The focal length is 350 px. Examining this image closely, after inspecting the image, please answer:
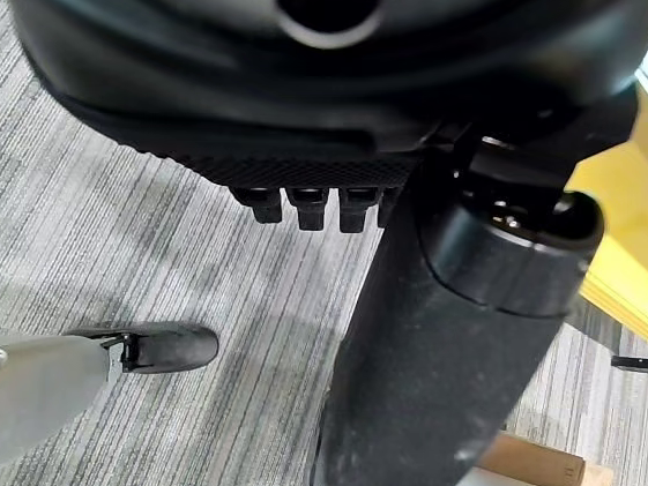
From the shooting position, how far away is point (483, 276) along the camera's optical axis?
60mm

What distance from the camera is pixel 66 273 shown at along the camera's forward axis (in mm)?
508

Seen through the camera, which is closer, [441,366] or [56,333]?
[441,366]

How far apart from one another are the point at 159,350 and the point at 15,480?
23.2cm

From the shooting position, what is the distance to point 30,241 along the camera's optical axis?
0.50 m

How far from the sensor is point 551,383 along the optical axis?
2.568 feet

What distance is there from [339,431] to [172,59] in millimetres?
81

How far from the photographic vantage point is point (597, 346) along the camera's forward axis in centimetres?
89.6

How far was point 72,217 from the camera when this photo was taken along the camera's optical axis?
523 mm

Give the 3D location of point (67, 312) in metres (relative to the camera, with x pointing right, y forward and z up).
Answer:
(-0.353, 0.499, -0.096)

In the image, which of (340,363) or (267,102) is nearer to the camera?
(267,102)

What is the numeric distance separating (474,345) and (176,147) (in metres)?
0.07

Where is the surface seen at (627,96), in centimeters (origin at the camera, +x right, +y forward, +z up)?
(4.5, 5.1, 2.2)

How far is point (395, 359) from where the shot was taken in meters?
0.07

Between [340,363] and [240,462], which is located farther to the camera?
[240,462]

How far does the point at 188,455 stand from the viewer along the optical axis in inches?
20.08

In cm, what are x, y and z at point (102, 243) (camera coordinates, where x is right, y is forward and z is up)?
(-32.2, 52.7, -0.1)

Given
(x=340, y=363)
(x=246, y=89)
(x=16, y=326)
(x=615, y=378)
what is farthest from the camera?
(x=615, y=378)

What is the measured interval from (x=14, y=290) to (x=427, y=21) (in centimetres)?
62.1

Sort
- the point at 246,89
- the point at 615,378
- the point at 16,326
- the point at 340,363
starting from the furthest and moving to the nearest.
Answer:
the point at 615,378
the point at 16,326
the point at 340,363
the point at 246,89

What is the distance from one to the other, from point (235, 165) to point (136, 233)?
532 millimetres

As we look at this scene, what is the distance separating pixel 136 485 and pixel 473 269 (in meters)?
0.61

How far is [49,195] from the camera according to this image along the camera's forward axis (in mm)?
520
